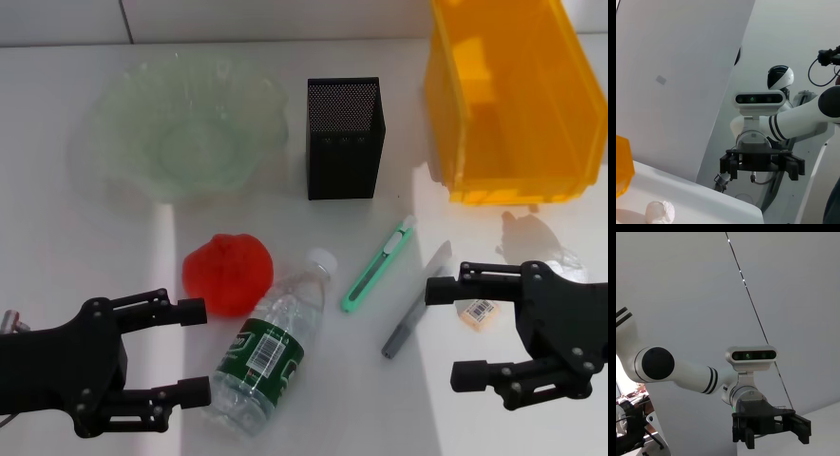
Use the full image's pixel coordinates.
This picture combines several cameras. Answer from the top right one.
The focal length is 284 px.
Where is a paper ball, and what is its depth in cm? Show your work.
Position in the image: (660, 213)
Endpoints: (645, 212), (674, 212)
Apparent size = 674 − 645 = 29 px
Physical size ≈ 5.2 cm
Depth = focal length × physical size / apparent size = 284 × 5.2 / 29 = 50.9 cm
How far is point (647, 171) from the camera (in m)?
0.801
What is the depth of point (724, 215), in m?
0.670
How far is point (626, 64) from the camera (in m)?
0.889
